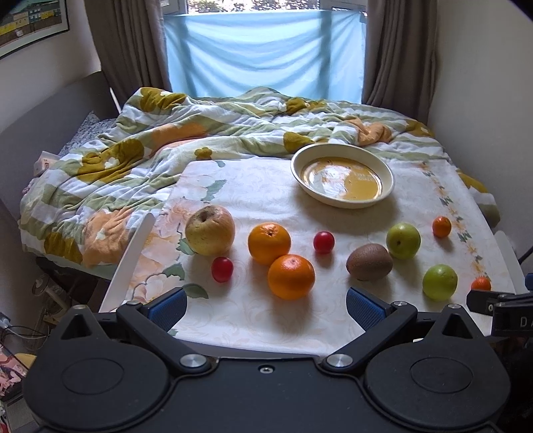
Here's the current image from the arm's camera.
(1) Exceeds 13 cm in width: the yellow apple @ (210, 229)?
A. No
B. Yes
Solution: A. No
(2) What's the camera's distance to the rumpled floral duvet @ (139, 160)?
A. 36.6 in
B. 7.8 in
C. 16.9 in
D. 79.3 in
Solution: A. 36.6 in
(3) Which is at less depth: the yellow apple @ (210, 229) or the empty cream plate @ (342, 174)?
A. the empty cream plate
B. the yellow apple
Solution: B. the yellow apple
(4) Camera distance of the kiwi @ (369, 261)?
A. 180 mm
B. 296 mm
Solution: B. 296 mm
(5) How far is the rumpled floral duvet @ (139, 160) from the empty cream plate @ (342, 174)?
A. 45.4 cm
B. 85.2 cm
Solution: B. 85.2 cm
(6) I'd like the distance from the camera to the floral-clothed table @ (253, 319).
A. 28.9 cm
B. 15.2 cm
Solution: A. 28.9 cm
